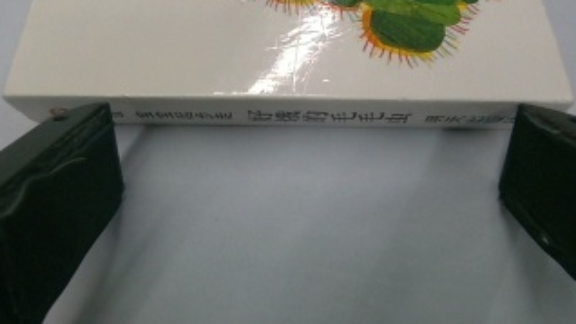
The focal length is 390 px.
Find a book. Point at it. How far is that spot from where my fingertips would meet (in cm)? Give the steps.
Where the fingertips would meet: at (321, 132), depth ≈ 11.2 cm
Book: at (292, 44), depth ≈ 9.4 cm
Forward = object depth − fingertip depth = 9.4 − 11.2 = -1.8 cm
Right of the fingertips ≈ -0.8 cm
Down from the fingertips ≈ -2.1 cm
Total distance = √(forward² + right² + down²) = √((-1.8)² + (-0.8)² + (-2.1)²) = 2.9 cm
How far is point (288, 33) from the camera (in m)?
0.10
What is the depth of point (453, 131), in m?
0.10
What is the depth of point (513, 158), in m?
0.08
